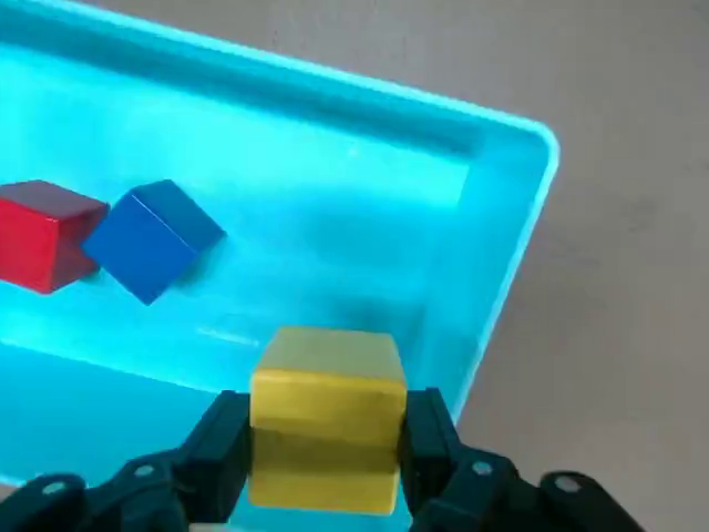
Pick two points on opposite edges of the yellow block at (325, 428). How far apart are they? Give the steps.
True size ≈ 6.0 cm
Endpoints: (319, 511), (333, 331)
Apparent size = √((333 − 319)² + (511 − 331)²) = 181 px
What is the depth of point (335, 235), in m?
0.28
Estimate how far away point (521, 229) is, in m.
0.18
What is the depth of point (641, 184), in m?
0.27
